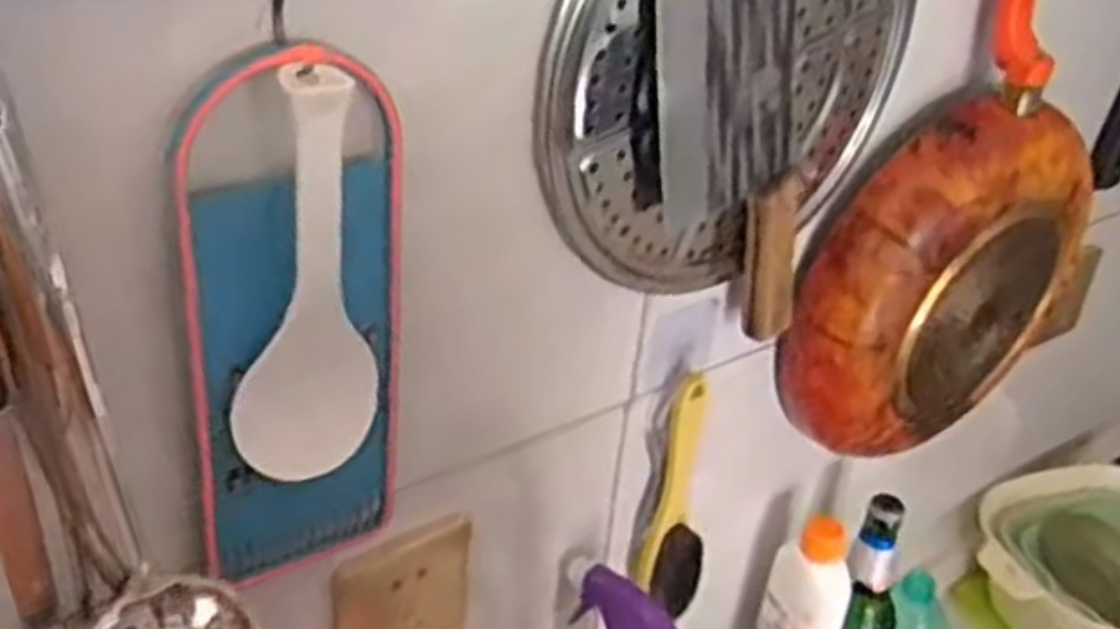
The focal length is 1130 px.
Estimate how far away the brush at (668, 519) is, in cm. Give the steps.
Edges: (706, 377), (660, 603)
Physical size across the view ≈ 15.4 cm
Apparent size = √((706 − 660)² + (603 − 377)²) = 231 px
Depth = focal length × physical size ÷ apparent size = 1130 × 15.4 ÷ 231 = 75.3 cm
